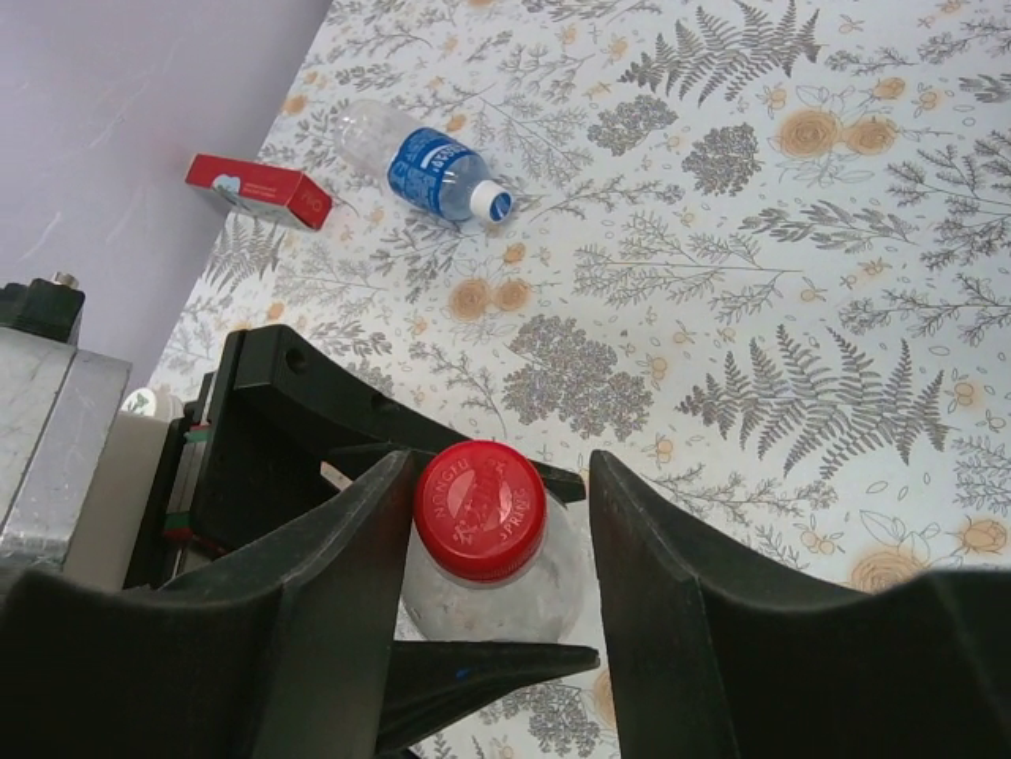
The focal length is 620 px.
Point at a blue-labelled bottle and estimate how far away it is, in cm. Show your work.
Position in the image: (419, 162)
Opposite edges: (403, 198), (442, 133)
Span in pixels = √((442 - 403)² + (198 - 133)²) = 76 px
Actual span ≈ 6.6 cm
Distance from the camera = focal length · actual span / span in pixels = 620 · 6.6 / 76 = 53.8 cm
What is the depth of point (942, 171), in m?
0.400
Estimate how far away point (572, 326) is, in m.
0.486
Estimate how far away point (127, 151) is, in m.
0.659
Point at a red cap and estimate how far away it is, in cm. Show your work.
Position in the image: (479, 497)
Opposite edges: (480, 441), (480, 581)
Span in pixels = 581 - 441 = 140 px
Actual span ≈ 3.2 cm
Distance from the camera = focal length · actual span / span in pixels = 620 · 3.2 / 140 = 14.2 cm
